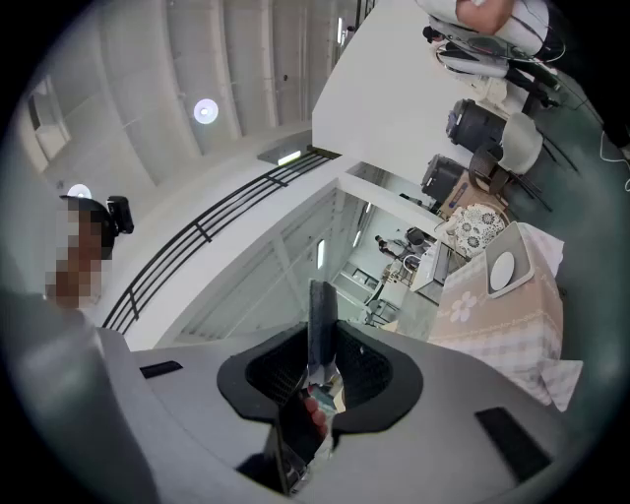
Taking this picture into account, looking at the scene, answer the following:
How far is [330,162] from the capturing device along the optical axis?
8.710 feet

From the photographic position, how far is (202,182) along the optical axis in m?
2.53

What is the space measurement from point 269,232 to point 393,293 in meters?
3.85

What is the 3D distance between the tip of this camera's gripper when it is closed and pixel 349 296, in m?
5.13

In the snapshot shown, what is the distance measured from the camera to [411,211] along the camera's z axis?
1.91m

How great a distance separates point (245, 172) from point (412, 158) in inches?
127.95

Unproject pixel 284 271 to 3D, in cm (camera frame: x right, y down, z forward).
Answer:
(-64.3, 39.7, 273.8)

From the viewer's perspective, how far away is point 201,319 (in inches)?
62.81

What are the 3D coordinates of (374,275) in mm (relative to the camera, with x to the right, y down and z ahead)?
(1932, 872, 4954)

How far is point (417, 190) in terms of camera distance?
4077 millimetres

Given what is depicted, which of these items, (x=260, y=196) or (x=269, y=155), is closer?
(x=260, y=196)

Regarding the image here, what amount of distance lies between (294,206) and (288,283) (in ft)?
6.30

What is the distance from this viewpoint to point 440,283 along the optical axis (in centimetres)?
136.9

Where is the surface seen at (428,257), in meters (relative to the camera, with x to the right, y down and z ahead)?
(1.379, 0.092, 1.621)

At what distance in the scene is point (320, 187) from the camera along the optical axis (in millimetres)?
2142

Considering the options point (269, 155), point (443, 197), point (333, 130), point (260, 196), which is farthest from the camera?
point (269, 155)

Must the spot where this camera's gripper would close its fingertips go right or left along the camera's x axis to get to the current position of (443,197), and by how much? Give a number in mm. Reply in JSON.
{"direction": "right", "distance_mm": 1694}

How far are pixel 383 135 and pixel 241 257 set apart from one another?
114.93 inches

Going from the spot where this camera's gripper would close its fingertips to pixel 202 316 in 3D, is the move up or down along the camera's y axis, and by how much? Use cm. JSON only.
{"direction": "down", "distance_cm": 84.0}

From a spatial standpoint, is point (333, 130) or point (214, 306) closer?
point (214, 306)

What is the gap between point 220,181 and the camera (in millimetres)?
2569

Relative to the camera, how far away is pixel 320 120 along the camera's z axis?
255.6cm

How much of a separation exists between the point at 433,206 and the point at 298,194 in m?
2.89

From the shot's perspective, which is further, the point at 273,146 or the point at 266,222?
the point at 273,146

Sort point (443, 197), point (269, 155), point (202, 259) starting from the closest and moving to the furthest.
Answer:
point (202, 259)
point (443, 197)
point (269, 155)

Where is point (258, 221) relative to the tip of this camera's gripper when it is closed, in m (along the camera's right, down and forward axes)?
(-0.731, -0.396, 1.606)

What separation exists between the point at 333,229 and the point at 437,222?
8.615 feet
